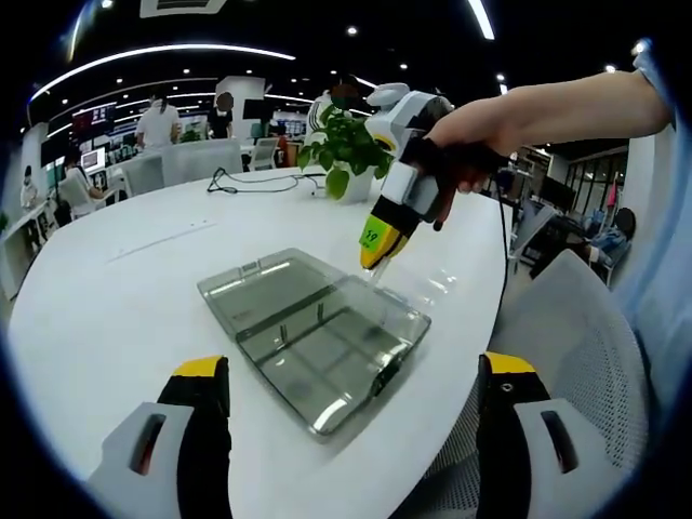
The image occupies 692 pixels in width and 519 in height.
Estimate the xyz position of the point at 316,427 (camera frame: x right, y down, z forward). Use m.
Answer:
(-0.029, 0.141, 0.150)

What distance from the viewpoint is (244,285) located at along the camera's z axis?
259 mm

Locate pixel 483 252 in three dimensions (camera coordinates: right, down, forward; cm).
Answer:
(34.1, -1.5, 51.7)

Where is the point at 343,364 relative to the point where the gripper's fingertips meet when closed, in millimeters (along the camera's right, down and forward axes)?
(-12, 50, 98)

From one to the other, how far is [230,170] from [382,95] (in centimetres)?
109.7

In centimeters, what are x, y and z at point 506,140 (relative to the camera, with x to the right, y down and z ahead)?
(13.8, -10.5, 14.8)

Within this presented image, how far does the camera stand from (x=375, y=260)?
200mm

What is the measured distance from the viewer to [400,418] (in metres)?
0.165

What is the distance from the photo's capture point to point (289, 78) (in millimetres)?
3975

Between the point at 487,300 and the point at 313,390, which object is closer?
the point at 313,390

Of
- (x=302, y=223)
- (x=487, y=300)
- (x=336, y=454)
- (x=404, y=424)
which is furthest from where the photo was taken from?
(x=302, y=223)

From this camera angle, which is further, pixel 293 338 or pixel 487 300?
pixel 487 300

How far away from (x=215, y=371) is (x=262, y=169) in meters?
3.043

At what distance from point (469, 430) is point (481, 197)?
5.264 feet

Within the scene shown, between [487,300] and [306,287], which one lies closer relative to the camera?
[306,287]

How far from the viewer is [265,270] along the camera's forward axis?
296 millimetres

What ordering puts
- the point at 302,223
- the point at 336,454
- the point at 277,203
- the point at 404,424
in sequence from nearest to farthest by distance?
1. the point at 336,454
2. the point at 404,424
3. the point at 302,223
4. the point at 277,203

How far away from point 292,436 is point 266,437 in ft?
0.072

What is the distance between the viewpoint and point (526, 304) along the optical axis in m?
0.268

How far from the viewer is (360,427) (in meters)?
0.155

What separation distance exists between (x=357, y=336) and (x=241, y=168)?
1.149m

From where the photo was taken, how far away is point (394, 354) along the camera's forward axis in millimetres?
232

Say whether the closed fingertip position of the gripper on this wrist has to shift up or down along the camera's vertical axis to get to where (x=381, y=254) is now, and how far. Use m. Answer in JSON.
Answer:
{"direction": "up", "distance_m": 0.062}

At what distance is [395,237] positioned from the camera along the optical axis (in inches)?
7.61

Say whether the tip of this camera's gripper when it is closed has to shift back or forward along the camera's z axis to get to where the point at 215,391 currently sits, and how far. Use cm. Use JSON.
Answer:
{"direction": "back", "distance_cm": 5.3}

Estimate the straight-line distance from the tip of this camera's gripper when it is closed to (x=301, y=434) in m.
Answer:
0.100

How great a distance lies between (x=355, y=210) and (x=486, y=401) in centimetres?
61.7
